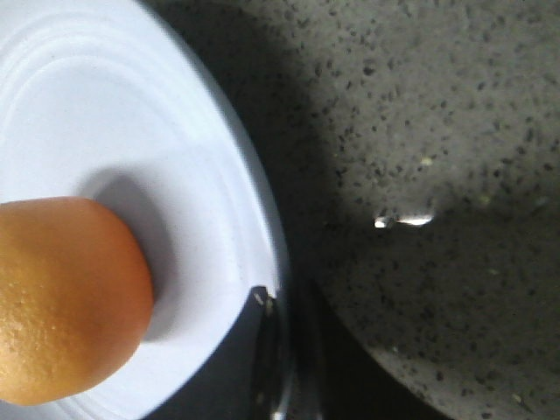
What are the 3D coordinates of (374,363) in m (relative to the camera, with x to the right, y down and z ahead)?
(0.017, 0.029, 0.077)

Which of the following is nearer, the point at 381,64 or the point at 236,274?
the point at 381,64

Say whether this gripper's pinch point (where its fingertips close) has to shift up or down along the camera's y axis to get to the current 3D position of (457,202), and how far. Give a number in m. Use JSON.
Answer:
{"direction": "up", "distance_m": 0.031}

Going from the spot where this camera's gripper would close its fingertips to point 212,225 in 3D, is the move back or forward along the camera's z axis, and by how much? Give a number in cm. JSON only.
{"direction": "forward", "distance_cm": 3.1}

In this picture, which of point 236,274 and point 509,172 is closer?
point 509,172

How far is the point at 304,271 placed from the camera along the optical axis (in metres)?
0.14

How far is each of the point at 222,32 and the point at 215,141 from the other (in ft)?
0.12

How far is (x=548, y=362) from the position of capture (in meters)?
0.10

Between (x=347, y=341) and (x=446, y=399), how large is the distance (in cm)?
5.4

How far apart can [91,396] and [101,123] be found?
0.408ft

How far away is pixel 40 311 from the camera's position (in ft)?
0.41

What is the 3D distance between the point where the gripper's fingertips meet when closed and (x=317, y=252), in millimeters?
25

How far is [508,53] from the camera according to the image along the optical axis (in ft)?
0.32

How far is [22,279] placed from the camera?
12.5cm

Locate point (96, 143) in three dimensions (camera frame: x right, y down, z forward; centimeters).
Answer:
(-7.3, -2.3, 17.6)

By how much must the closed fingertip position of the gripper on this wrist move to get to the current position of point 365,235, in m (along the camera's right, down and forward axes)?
(0.022, -0.022, 0.008)

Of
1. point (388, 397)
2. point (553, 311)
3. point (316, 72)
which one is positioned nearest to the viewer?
point (388, 397)

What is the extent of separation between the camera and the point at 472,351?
112mm

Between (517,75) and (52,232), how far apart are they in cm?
13.5

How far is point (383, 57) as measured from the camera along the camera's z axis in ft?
0.38

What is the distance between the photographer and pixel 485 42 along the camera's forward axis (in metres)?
0.10

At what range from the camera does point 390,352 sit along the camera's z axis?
0.411 ft

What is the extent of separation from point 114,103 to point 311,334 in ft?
0.40

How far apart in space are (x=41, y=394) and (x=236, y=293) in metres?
0.07

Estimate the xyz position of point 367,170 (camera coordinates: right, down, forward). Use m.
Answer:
(0.026, -0.008, 0.122)

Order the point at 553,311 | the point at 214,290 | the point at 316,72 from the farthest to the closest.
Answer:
the point at 214,290, the point at 316,72, the point at 553,311
